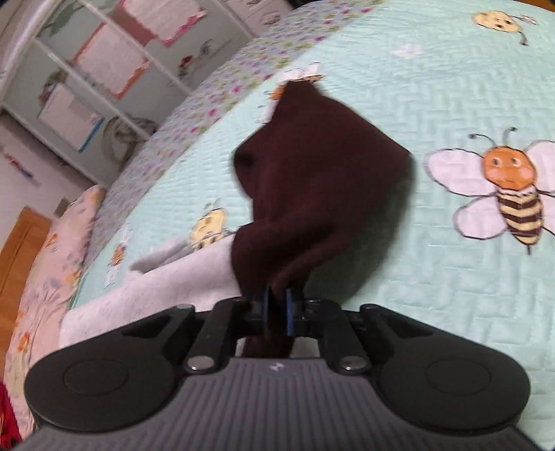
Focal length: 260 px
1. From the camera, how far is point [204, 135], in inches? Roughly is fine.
24 in.
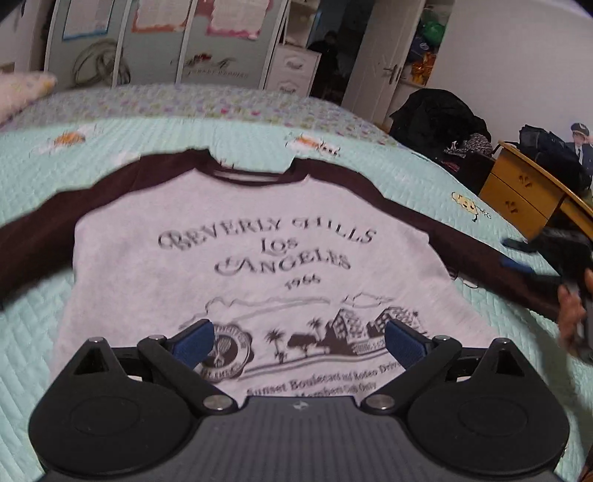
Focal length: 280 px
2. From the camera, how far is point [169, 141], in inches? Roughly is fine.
18 in.
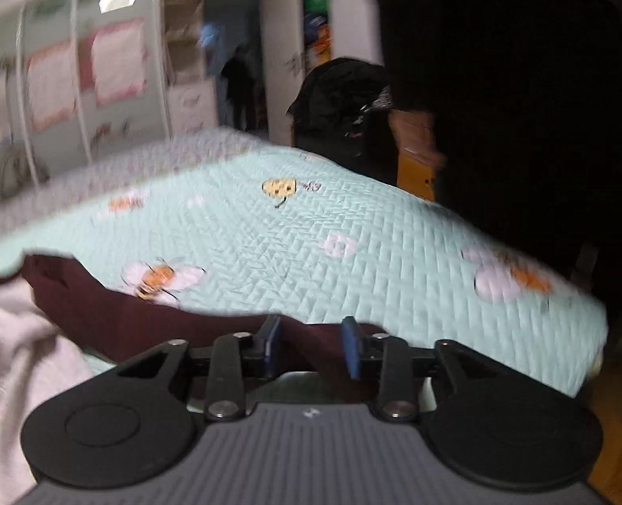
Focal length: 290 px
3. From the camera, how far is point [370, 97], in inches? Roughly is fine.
61 in.
